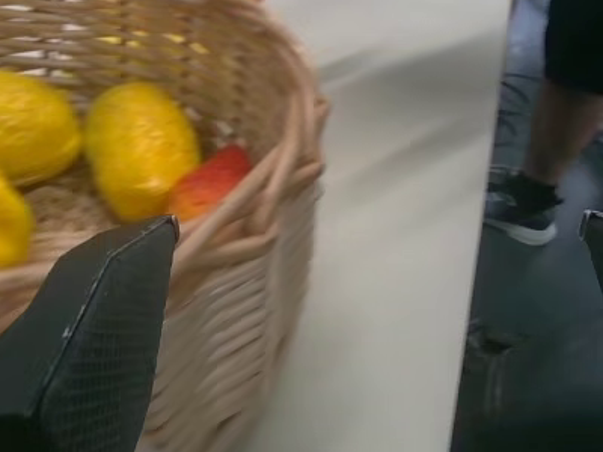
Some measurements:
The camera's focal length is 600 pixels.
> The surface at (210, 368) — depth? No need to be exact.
I'd estimate 15 centimeters.
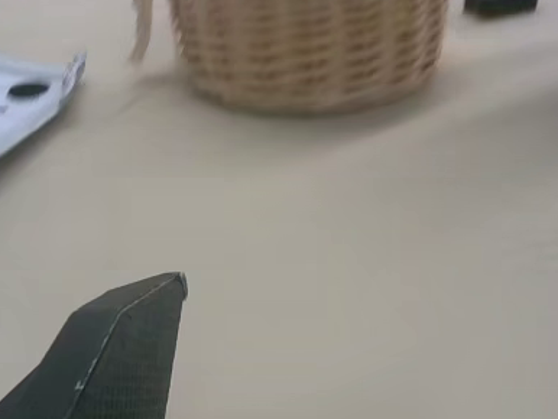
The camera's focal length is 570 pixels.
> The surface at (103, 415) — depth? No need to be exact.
I'd estimate 7 centimeters.
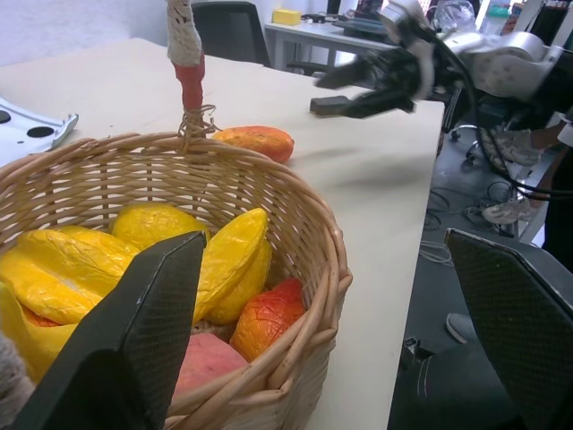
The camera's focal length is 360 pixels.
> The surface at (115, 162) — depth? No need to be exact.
I'd estimate 24 centimeters.
